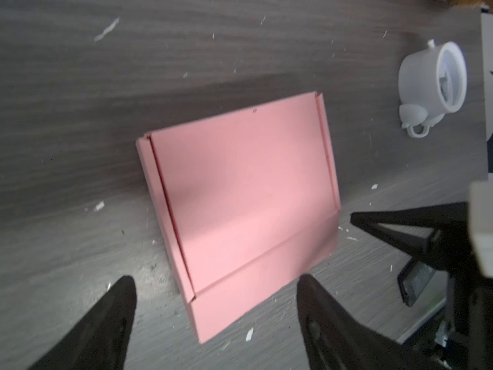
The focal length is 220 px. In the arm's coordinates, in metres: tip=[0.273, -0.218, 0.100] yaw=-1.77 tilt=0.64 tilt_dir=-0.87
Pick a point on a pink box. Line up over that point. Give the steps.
Pink box: at (240, 171)
Where the gripper would land: (178, 252)
Offset right in the picture ≈ 0.043 m
Offset up in the picture ≈ 0.045 m
Picture right, in the arm's axes = (cos(yaw), sin(yaw)) = (cos(-1.77), sin(-1.77)) = (-0.198, -0.980)
Picture up, in the arm's axes = (-sin(yaw), cos(yaw)) = (0.980, -0.198)
Move = offset right × picture right + offset up × picture up = 0.043 × (-0.198, -0.980) + 0.045 × (0.980, -0.198) = (0.036, -0.051) m
New position = tip + move = (0.273, -0.218) + (0.036, -0.051) = (0.309, -0.269) m
Length of the move = √(0.036² + (-0.051)²) = 0.062 m
Lined up to begin with (within 0.02 m)? 0.062 ≥ 0.02, so no
